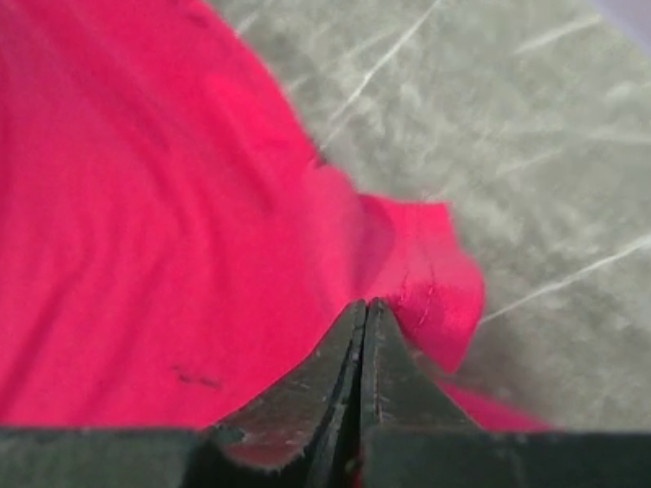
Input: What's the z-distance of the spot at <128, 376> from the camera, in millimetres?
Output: 405 millimetres.
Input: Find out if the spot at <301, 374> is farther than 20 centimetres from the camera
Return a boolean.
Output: False
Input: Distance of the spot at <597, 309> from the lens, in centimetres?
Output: 35.7 centimetres.
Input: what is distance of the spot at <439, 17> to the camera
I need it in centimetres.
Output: 42.5 centimetres.
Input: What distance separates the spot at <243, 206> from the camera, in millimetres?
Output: 420 millimetres.
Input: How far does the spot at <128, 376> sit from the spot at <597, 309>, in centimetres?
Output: 28.4 centimetres.
